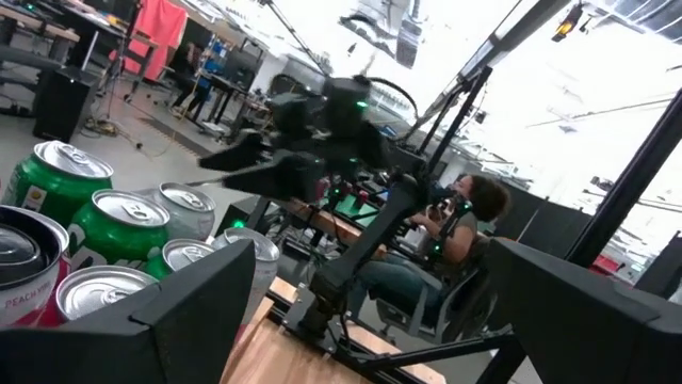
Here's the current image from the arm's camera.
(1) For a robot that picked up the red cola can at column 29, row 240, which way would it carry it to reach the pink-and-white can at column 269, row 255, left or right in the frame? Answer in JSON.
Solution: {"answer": "right"}
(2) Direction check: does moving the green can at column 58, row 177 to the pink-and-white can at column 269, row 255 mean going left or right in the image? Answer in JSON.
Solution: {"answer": "right"}
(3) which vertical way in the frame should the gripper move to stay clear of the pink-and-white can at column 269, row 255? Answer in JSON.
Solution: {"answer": "up"}
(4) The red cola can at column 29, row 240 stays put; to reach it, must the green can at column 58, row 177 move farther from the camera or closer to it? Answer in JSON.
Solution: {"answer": "closer"}
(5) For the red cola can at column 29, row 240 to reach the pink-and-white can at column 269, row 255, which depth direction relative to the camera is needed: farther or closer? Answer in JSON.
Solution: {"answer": "farther"}
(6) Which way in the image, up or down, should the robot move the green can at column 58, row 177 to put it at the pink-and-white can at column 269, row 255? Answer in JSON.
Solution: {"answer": "down"}
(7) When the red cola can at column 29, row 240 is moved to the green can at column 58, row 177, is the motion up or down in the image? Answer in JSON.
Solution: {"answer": "up"}
